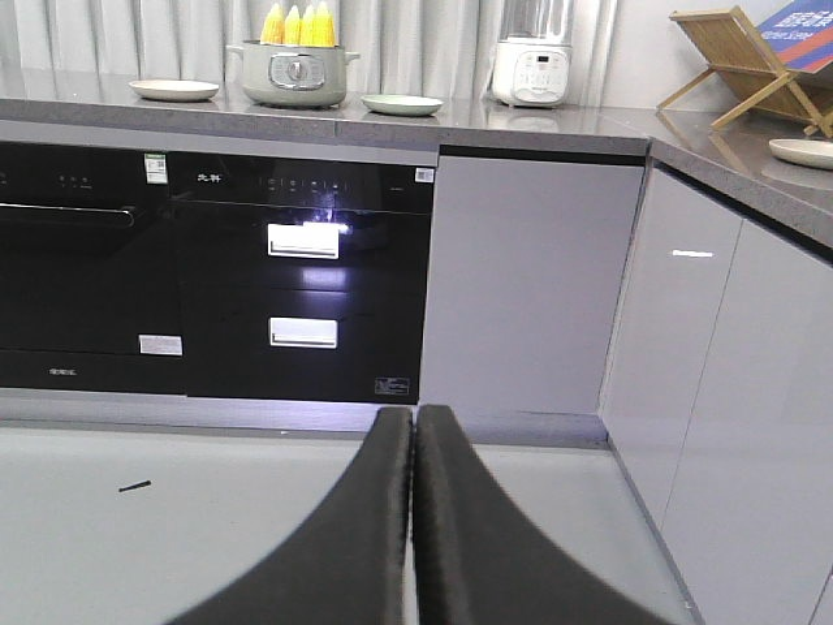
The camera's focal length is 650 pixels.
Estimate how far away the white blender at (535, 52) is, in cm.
177.4
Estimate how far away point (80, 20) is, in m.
1.904
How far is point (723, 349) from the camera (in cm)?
107.1
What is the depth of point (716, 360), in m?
1.089
